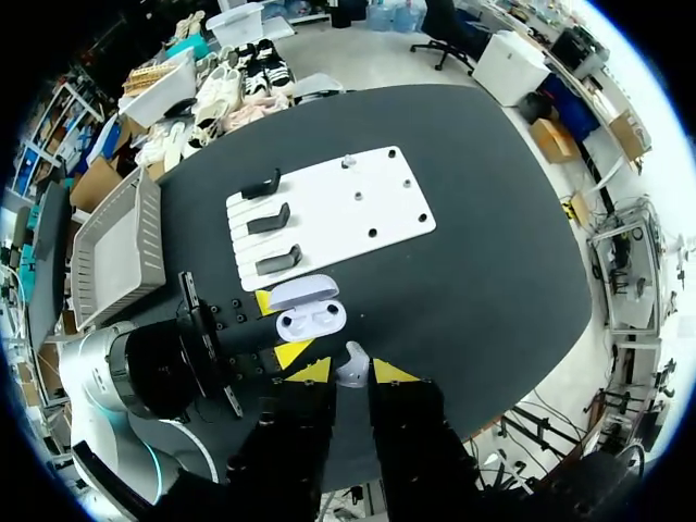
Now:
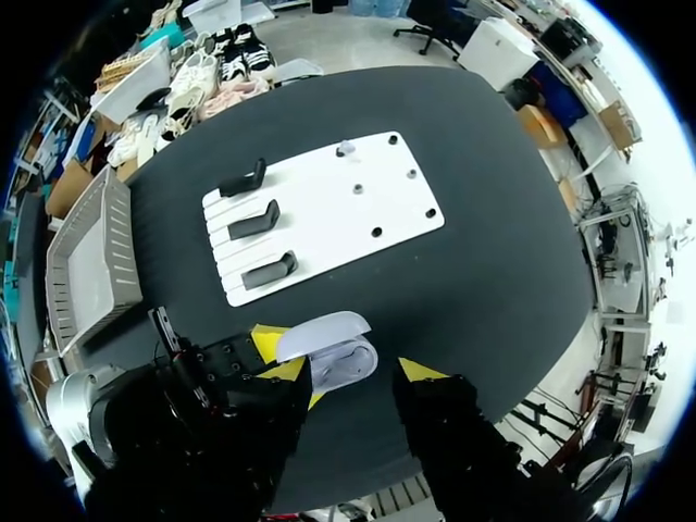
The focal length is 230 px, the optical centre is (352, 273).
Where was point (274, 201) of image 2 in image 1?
[286, 204]
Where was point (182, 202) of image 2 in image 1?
[207, 202]
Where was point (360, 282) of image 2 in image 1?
[356, 276]
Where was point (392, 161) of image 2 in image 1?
[390, 172]
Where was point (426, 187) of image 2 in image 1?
[420, 195]
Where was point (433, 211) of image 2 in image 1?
[424, 216]
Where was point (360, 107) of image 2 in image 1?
[365, 124]
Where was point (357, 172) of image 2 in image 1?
[358, 181]
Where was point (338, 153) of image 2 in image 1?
[343, 166]
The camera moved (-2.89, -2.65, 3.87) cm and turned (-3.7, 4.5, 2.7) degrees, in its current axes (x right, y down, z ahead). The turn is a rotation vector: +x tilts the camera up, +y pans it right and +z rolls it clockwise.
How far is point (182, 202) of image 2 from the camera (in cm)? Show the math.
Same point in image 1: (207, 202)
Lens distortion: too large to triangulate
Depth ≈ 25.9 cm
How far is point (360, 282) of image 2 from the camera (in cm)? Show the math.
Same point in image 1: (356, 276)
Lens distortion: small
Without the rotation = (356, 276) rotated by (3.7, -4.5, -2.7) degrees = (338, 261)
Disparity in x = 338 - 360 = -22 px
Pixels from centre = 338 - 352 = -14 px
Depth = (focal length * move right - pixels from centre * move ahead) / disparity = (230 * (-2.89) - (-14) * 3.87) / (-22) = (-664.7 - (-54.18)) / (-22) = -610.52 / (-22) = 27.8 cm
